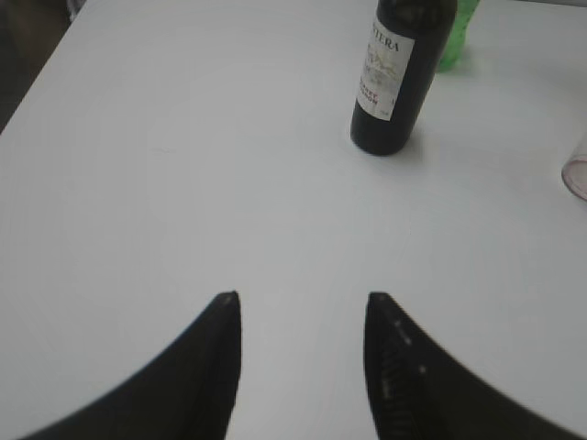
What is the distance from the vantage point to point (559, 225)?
15.64 inches

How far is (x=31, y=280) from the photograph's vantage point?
345mm

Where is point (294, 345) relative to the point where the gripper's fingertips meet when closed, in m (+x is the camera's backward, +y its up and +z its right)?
(-0.203, -0.069, -0.001)

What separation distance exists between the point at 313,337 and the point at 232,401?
22.7 centimetres

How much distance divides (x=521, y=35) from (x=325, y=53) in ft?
0.844

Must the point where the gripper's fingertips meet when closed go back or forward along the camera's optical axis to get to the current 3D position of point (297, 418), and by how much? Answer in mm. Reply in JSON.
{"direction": "forward", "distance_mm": 176}

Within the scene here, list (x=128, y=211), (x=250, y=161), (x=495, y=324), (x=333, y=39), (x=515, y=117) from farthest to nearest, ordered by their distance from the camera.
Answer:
(x=333, y=39)
(x=515, y=117)
(x=250, y=161)
(x=128, y=211)
(x=495, y=324)

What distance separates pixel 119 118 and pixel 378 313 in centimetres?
41.4

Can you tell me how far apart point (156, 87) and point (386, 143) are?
251 mm

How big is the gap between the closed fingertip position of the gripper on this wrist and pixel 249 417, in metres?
0.207

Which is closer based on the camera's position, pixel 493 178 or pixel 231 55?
pixel 493 178

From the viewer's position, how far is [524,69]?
534mm

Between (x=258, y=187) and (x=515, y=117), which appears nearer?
(x=258, y=187)

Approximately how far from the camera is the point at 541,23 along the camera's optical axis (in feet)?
1.951

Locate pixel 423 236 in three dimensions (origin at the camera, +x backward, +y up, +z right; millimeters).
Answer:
(-384, -27, 110)

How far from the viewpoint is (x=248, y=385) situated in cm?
30.7

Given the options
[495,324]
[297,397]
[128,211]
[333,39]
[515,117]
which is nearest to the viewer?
[297,397]

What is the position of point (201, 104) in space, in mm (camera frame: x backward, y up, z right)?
(-472, 105, -96)

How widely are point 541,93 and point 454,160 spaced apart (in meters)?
0.161

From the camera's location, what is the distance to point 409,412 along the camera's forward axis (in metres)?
0.079

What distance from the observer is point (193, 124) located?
0.453 m

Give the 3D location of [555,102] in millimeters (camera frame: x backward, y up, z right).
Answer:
(-501, 113, 288)

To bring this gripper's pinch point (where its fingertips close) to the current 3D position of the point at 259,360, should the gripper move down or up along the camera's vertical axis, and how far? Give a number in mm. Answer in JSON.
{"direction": "down", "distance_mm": 77}

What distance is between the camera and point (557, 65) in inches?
21.31

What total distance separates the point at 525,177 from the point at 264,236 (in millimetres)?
254

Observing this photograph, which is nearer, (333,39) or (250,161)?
(250,161)

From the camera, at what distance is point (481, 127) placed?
0.469 m
